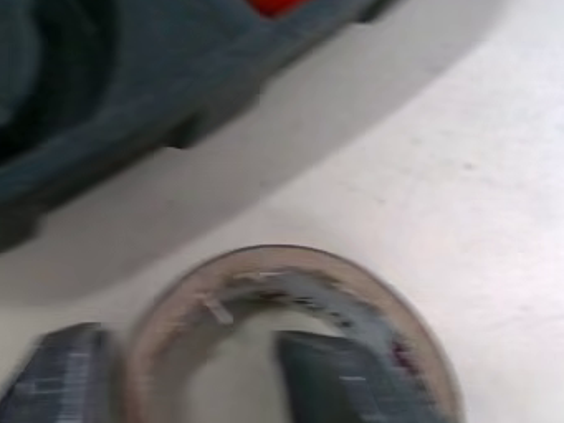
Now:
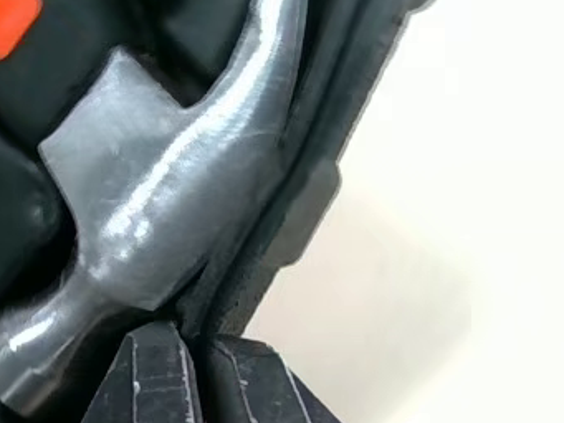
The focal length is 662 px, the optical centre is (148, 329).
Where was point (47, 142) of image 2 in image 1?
out of view
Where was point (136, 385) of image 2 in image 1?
on the gripper
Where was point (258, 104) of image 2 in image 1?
out of view
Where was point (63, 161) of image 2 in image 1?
out of view
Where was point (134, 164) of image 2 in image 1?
out of view
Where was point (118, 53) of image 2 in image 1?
out of view
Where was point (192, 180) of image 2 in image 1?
out of view
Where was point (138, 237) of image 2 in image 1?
out of view
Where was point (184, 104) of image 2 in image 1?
out of view
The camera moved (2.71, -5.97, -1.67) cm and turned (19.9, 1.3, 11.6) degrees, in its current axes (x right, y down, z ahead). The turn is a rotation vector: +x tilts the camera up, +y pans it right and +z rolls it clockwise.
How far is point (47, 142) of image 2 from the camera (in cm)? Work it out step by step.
Same point in image 1: out of view, so can't triangulate
Depth by eye ≈ 10.6 cm
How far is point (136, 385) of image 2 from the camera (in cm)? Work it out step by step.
Same point in image 1: it moves with the camera, so can't triangulate
Depth by eye ≈ 8.1 cm
